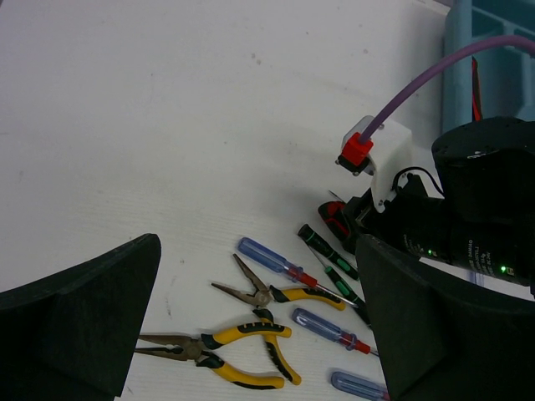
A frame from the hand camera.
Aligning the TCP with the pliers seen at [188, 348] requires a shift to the left.
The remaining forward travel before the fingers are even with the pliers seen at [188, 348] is 1.4 cm.
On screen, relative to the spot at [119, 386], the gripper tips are higher.
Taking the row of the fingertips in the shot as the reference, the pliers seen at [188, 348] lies below it.
